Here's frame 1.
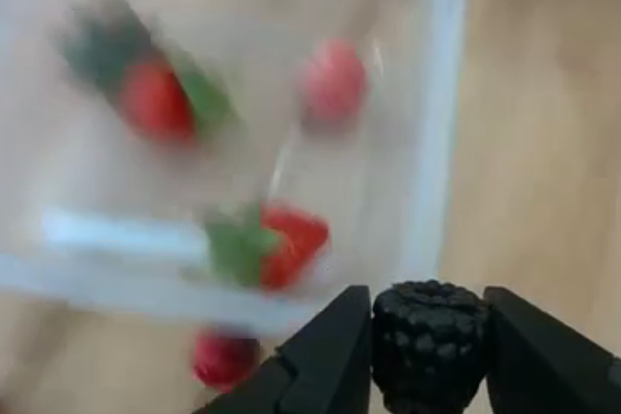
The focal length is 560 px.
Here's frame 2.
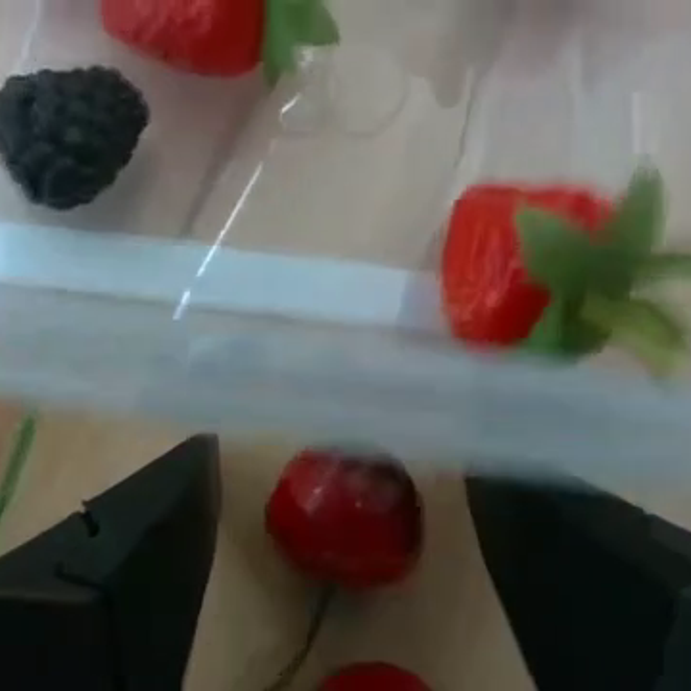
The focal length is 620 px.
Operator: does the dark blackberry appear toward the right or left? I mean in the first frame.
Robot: Right
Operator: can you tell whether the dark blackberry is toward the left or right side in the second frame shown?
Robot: Left
